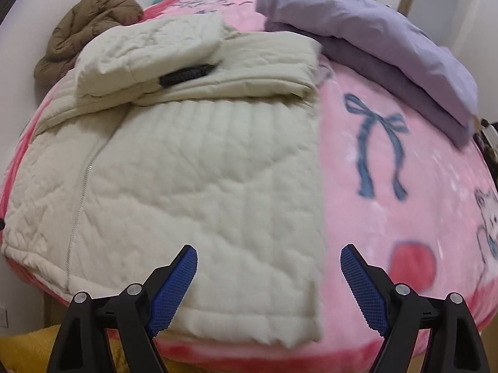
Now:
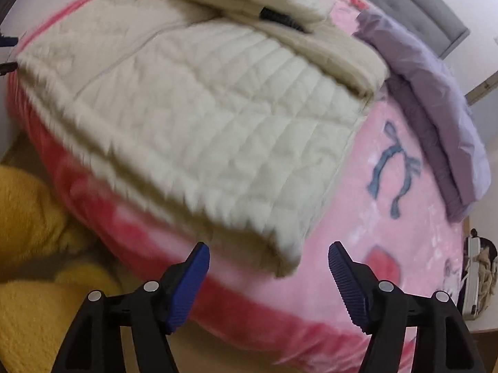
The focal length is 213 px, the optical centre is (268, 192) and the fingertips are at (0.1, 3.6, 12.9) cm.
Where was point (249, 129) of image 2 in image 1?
[209, 229]
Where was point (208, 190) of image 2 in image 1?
[204, 317]
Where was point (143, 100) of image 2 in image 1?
[113, 252]
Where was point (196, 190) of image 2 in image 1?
[194, 322]
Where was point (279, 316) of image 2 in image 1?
[331, 356]
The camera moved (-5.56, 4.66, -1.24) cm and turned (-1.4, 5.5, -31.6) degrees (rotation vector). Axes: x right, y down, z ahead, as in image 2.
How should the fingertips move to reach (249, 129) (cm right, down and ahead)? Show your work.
In image 1: (209, 229)
Lens distortion: small
Without the rotation = (209, 229) rotated by (1.4, -5.5, 31.6) degrees = (178, 182)
Disparity in x = 178 − 249 = -71 px
Pixels from centre = 178 − 268 = -90 px
Depth = (focal length × move right − pixels from centre × move ahead) ÷ disparity = (213 × (-5.56) − (-90) × (-1.24)) ÷ (-71) = (-1184.28 − 111.6) ÷ (-71) = -1295.88 ÷ (-71) = 18.3 cm
Right of the camera = (x − centre x) × depth ÷ focal length = (249 − 268) × 18.3 ÷ 213 = -1.6 cm
Down from the camera = (y − centre y) × depth ÷ focal length = (129 − 192) × 18.3 ÷ 213 = -5.4 cm
From the fingertips = (right, down, depth) − fingertips = (-1.6, -5.4, 18.3) − (0.1, 3.6, 12.9) = (-1.7, -9.0, 5.4) cm
Is that point where the fingertips would close? no
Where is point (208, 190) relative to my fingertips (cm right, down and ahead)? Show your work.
In image 1: (204, 317)
Lens distortion: too large to triangulate
Depth ≈ 14.7 cm
Right of the camera ≈ -4.3 cm
Down from the camera ≈ -0.1 cm
From the fingertips = (right, down, depth) − fingertips = (-4.3, -0.1, 14.7) − (0.1, 3.6, 12.9) = (-4.4, -3.7, 1.8) cm
Is that point where the fingertips would close? no
